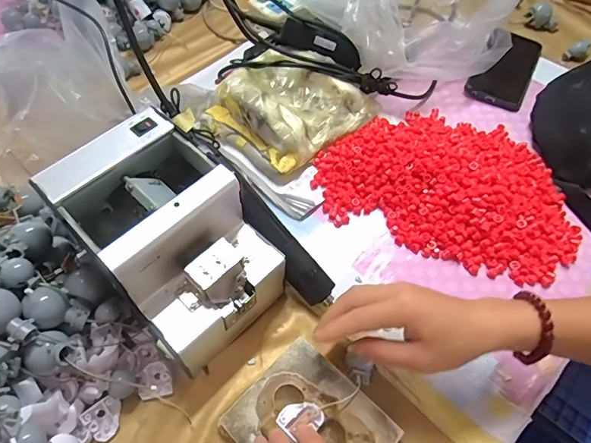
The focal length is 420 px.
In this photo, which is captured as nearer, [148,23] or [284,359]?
[284,359]

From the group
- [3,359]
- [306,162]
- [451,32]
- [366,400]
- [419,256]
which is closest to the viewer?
[3,359]

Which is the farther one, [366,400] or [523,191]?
[523,191]

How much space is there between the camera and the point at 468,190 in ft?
1.65

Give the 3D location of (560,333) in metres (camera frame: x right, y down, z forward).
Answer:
(0.201, 0.085, 0.340)

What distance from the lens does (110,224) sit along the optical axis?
0.41 meters

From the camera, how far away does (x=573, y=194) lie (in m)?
0.53

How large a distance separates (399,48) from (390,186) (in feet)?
0.61

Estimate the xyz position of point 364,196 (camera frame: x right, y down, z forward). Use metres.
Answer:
(0.082, -0.030, 0.516)

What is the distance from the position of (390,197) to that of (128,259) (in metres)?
0.32

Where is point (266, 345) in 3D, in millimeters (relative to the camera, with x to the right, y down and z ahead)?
(-29, 121, 415)

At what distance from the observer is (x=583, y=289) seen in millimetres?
476

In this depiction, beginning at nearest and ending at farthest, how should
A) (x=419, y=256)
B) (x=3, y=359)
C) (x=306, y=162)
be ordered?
(x=3, y=359) → (x=419, y=256) → (x=306, y=162)

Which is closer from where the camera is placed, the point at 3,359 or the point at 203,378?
the point at 3,359

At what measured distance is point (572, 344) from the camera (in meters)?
0.34

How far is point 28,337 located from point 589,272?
555mm

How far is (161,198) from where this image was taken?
361 mm

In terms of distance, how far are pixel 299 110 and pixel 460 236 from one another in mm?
263

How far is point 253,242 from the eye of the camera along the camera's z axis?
38.9 centimetres

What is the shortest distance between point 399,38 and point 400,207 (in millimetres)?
221

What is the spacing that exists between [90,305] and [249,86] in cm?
32.1

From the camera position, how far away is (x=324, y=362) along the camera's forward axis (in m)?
0.39

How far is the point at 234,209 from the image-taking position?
0.40 meters
